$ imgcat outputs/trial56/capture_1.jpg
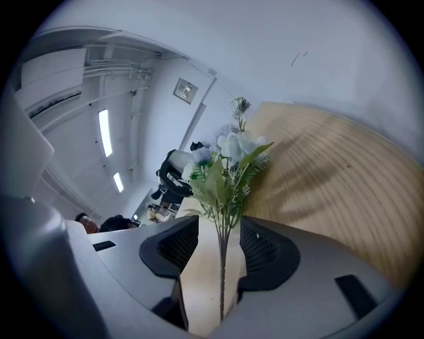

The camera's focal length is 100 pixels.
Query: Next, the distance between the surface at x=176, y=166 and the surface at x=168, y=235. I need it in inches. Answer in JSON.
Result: {"answer_in": 13.3}
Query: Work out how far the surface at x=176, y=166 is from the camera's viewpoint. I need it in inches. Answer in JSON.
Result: {"answer_in": 14.7}
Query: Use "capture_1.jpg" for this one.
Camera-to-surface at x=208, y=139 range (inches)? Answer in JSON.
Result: {"answer_in": 107.5}
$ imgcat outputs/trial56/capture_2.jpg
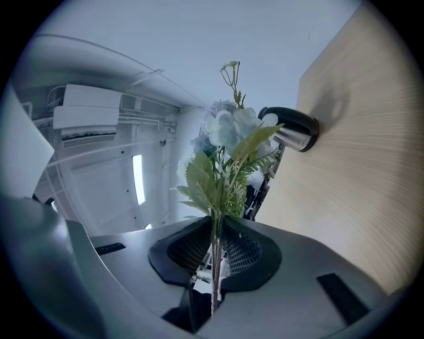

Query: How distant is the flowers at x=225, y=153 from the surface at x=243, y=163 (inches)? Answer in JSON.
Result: {"answer_in": 0.9}
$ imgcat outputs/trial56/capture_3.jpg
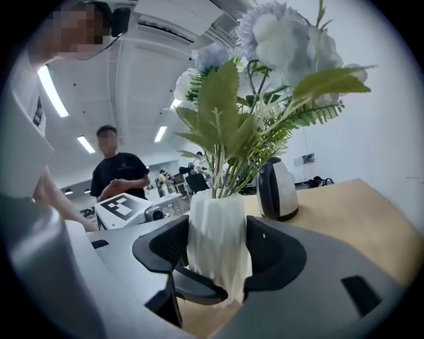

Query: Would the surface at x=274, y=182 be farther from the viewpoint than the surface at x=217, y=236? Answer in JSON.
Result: {"answer": true}
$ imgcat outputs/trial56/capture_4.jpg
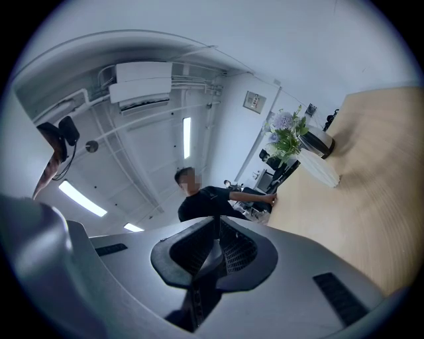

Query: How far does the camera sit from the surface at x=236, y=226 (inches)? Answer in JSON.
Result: {"answer_in": 3.2}
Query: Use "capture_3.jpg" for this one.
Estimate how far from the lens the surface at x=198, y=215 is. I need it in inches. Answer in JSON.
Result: {"answer_in": 3.1}
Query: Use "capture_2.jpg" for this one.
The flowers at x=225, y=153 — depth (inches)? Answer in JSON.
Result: {"answer_in": 4.1}
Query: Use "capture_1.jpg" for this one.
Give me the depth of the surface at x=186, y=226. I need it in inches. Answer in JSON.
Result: {"answer_in": 3.1}
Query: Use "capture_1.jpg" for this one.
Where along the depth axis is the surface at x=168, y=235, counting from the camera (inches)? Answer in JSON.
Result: {"answer_in": 2.4}
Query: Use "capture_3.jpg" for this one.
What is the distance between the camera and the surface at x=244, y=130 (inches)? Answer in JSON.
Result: {"answer_in": 3.1}
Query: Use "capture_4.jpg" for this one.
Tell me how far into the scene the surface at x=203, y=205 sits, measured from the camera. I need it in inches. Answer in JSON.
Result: {"answer_in": 33.0}
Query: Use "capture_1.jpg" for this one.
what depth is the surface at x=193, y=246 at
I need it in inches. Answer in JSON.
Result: {"answer_in": 3.3}
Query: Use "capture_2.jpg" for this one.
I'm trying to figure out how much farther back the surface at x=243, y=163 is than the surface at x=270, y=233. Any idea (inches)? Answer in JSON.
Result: {"answer_in": 1.8}
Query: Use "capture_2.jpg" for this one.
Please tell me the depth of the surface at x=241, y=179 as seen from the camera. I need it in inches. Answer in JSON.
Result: {"answer_in": 4.3}
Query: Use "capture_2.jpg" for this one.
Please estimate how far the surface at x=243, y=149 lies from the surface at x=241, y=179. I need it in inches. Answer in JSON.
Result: {"answer_in": 1.3}
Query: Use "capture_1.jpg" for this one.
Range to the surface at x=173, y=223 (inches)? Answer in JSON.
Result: {"answer_in": 3.1}
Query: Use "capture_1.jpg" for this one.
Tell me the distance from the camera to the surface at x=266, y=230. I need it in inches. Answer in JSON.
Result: {"answer_in": 2.6}
